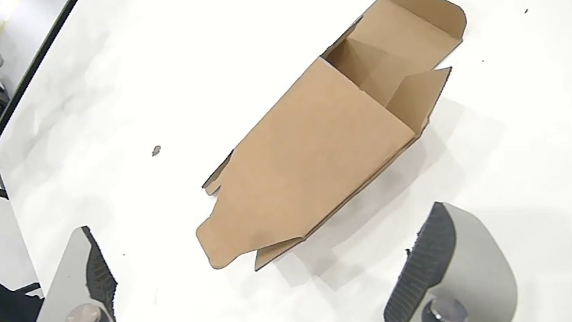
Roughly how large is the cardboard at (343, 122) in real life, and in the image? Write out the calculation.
Real size ≈ 24.3 cm
Edges: (217, 267), (449, 2)
Apparent size = √((449 − 217)² + (267 − 2)²) = 352 px
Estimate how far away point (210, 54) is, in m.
0.359
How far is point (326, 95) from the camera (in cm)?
19.9
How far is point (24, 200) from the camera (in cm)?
49.1
